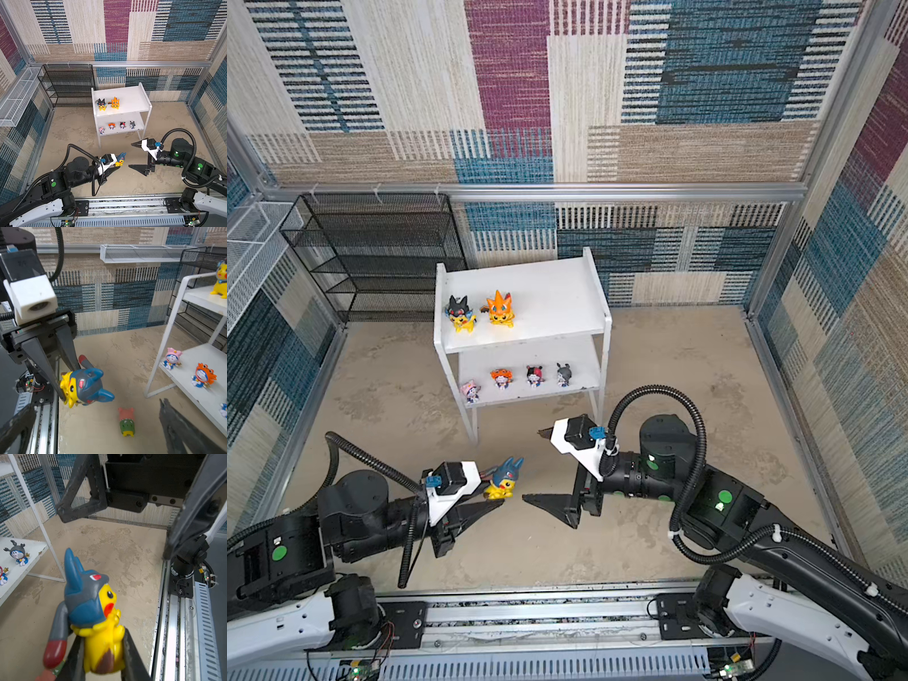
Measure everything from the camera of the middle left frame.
offset to the pink-and-green toy at x=126, y=420, gripper frame: right: 3.2 inches, down: 10.0 inches and forward: 6.1 inches
